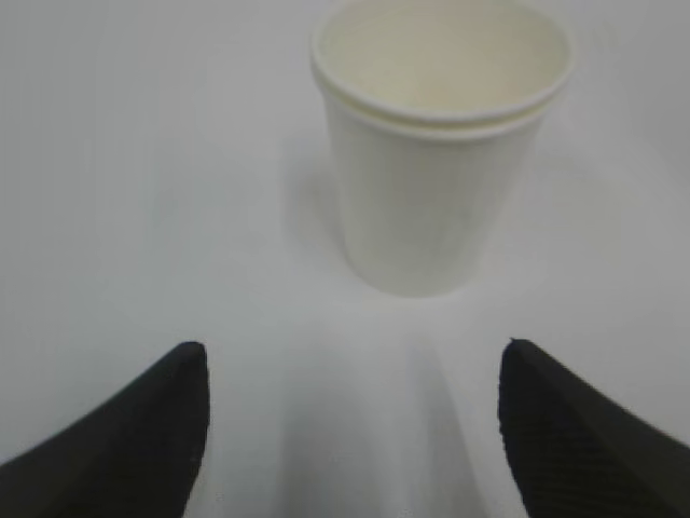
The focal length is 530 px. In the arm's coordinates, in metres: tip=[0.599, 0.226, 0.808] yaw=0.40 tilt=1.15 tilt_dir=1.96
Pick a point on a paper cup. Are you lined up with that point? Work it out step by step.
Paper cup: pixel (440, 146)
Where the gripper would land if lowered vertically: (350, 473)
Error right in the picture ≈ 0.020 m
Error up in the picture ≈ 0.044 m
Picture right, in the arm's axes = (cos(yaw), sin(yaw)) = (cos(0.40), sin(0.40)) = (0.921, 0.389)
Picture up, in the arm's axes = (-sin(yaw), cos(yaw)) = (-0.389, 0.921)
Move = error right × picture right + error up × picture up = 0.020 × (0.921, 0.389) + 0.044 × (-0.389, 0.921) = (0.001, 0.048) m
Goal = tip + move = (0.599, 0.226) + (0.001, 0.048) = (0.600, 0.274) m
Length of the move = √(0.001² + 0.048²) = 0.048 m
Lined up (within 0.02 m)? 0.048 ≥ 0.02, so no
